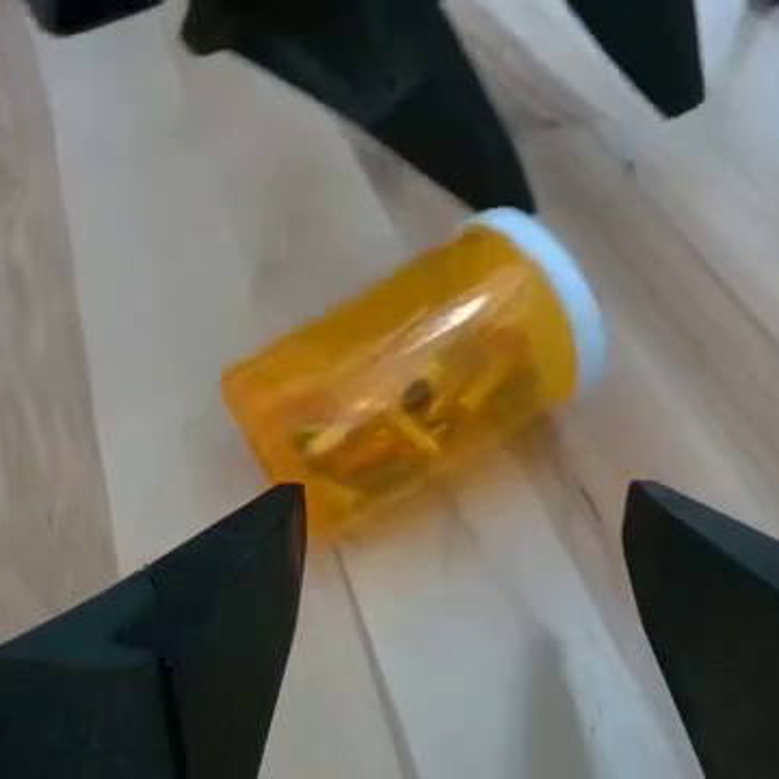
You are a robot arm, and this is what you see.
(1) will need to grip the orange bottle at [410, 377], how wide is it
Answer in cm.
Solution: 3.8 centimetres or so.
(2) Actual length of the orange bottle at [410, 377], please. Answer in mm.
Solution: I make the orange bottle at [410, 377] about 70 millimetres.
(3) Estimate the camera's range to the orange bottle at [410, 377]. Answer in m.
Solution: Estimated at 0.131 metres.
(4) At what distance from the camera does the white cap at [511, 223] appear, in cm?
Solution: I'd say 14.1 centimetres.
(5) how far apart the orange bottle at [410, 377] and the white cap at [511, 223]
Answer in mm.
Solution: About 39 millimetres apart.
